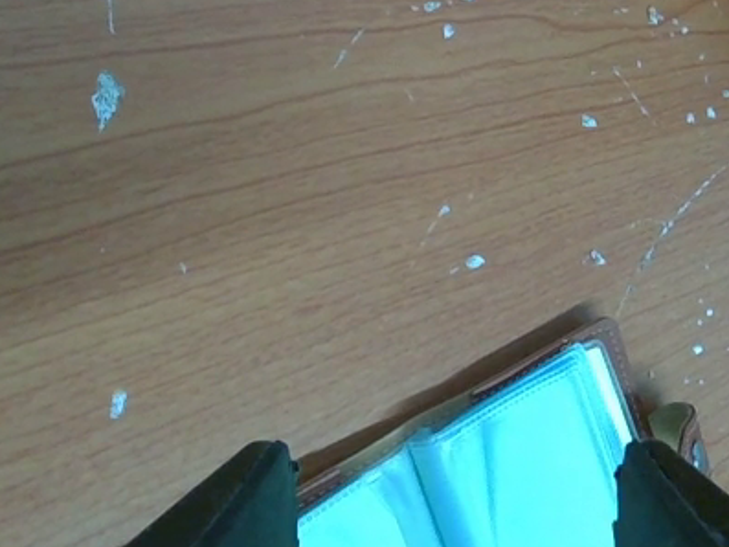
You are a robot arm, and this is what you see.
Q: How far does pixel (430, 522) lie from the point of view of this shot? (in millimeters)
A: 193
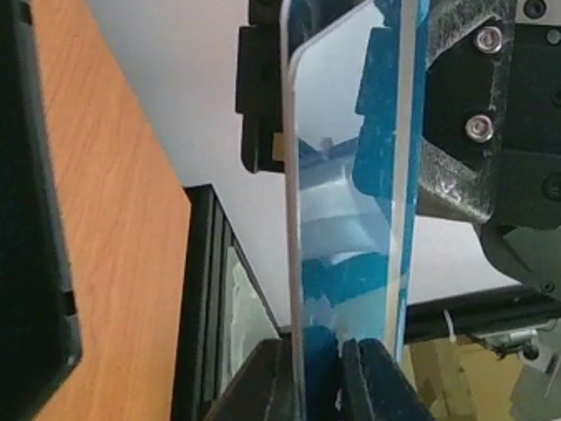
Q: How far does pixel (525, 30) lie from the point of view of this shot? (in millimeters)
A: 172
